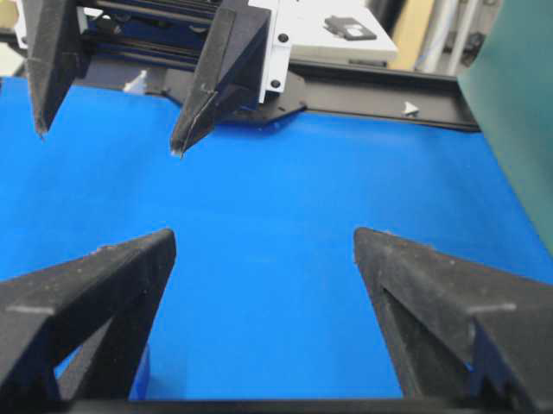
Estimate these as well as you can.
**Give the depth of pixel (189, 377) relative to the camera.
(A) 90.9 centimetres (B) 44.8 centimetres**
(B) 44.8 centimetres

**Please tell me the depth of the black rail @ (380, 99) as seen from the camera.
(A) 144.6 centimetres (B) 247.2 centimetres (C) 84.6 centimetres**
(C) 84.6 centimetres

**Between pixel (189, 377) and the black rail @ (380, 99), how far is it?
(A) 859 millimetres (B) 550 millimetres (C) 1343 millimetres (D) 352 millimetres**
(B) 550 millimetres

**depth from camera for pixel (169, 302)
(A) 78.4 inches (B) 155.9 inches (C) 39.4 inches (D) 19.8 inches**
(D) 19.8 inches

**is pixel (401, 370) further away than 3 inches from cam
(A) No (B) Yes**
(B) Yes

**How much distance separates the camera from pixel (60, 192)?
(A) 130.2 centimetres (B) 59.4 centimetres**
(B) 59.4 centimetres

